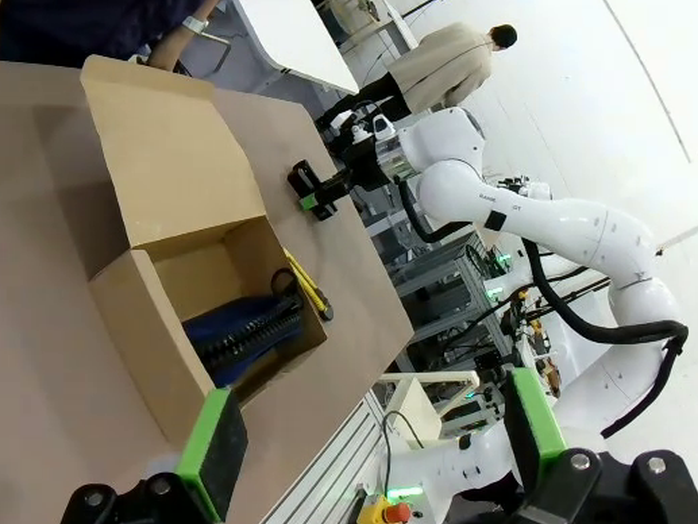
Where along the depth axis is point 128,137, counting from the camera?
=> Approx. 44.5 cm.
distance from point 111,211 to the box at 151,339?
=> Approx. 17.3 cm.
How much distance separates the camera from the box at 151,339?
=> Approx. 42.7 cm.
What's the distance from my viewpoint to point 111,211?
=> Approx. 50.6 cm.
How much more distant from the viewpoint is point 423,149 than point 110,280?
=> Approx. 36.6 cm.
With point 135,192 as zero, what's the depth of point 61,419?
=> Approx. -7.0 cm.
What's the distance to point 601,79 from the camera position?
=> Approx. 344.6 cm.
